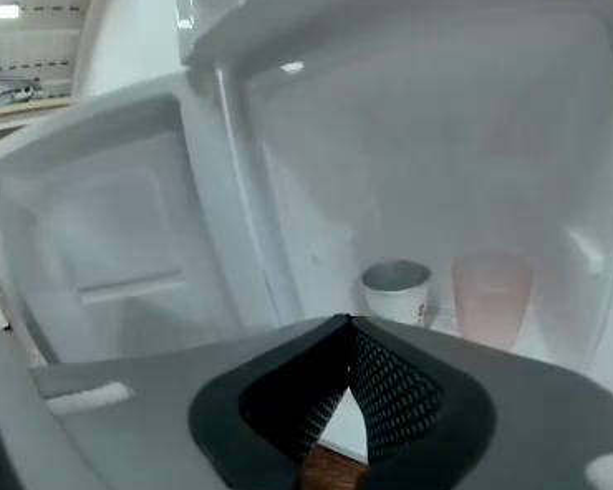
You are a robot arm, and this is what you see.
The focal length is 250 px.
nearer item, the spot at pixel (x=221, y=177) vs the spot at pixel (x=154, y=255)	the spot at pixel (x=221, y=177)
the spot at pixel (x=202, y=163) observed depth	7.6 inches
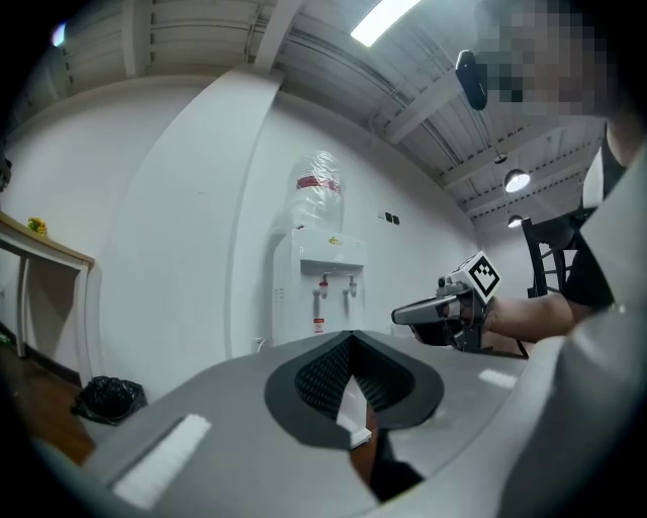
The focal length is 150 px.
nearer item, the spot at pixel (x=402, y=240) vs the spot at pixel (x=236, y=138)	the spot at pixel (x=236, y=138)
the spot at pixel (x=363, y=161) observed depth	59.2 inches
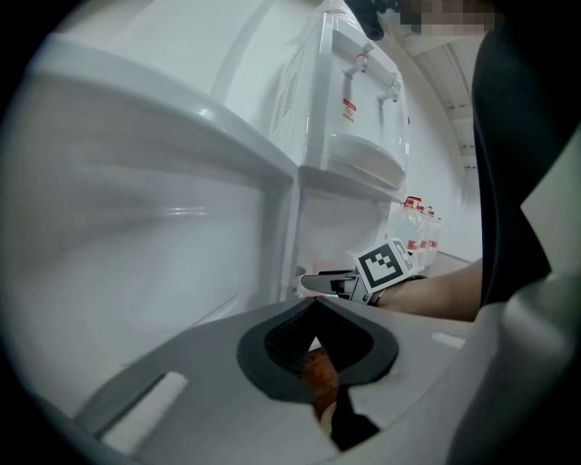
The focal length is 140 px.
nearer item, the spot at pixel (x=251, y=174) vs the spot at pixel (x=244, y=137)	the spot at pixel (x=244, y=137)
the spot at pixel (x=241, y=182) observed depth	5.2 inches
